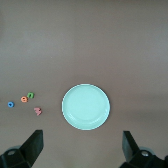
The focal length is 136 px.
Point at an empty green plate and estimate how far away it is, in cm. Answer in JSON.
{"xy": [86, 106], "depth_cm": 58.0}
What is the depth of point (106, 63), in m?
0.55
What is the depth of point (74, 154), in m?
0.62
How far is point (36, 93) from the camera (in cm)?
58.8
